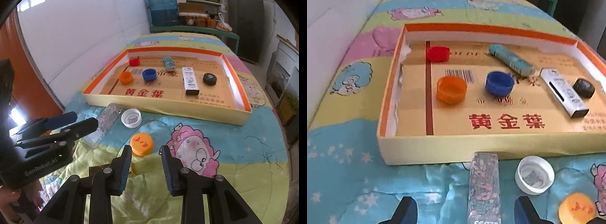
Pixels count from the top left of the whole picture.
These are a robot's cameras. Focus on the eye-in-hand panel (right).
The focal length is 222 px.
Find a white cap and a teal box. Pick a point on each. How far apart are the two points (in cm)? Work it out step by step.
White cap: pixel (534, 174), depth ≈ 16.9 cm
Teal box: pixel (511, 59), depth ≈ 26.5 cm
Gap in the image plane ≈ 13.1 cm
Depth gap = 26.5 - 16.9 = 9.6 cm
Total distance = √(gap in the image plane² + depth gap²) = √(13.1² + 9.6²) = 16.2 cm
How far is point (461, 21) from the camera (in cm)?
39.6
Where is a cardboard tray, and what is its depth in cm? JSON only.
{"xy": [506, 150], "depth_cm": 16.9}
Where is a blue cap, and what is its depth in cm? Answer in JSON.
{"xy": [500, 83], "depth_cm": 23.1}
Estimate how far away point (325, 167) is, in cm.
15.7
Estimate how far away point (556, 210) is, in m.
0.157
